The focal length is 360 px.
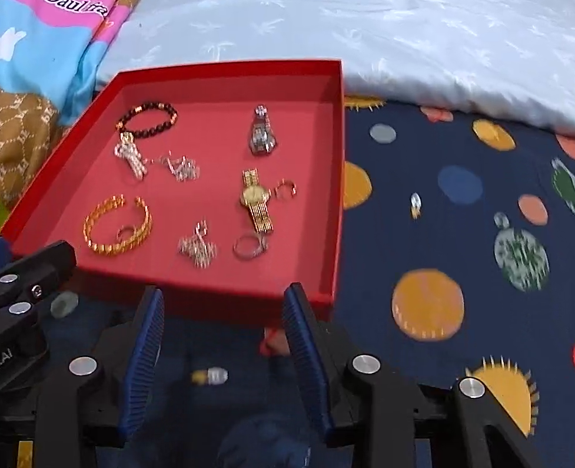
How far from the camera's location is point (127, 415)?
0.06m

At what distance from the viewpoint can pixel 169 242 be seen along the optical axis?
0.26 metres

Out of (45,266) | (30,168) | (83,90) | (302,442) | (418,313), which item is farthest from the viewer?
(83,90)

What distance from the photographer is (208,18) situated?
423 millimetres

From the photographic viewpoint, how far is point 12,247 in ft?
0.74

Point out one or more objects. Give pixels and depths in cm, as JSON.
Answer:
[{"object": "bed", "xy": [486, 223], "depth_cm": 25.6}]

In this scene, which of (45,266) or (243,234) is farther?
(243,234)

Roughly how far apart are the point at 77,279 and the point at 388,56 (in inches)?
13.75

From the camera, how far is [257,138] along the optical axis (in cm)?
30.4

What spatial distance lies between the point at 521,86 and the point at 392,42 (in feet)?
0.51

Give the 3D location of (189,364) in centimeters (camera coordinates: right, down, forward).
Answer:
(-5.7, 8.0, 20.5)

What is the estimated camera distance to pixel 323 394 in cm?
7.5

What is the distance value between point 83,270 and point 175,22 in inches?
15.47

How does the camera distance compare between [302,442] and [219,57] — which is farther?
[219,57]

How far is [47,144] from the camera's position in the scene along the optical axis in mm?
322

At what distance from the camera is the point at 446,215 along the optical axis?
26.3 cm

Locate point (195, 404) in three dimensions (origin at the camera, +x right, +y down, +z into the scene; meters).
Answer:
(-0.049, 0.100, 0.192)

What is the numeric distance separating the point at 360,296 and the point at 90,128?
11.38 inches
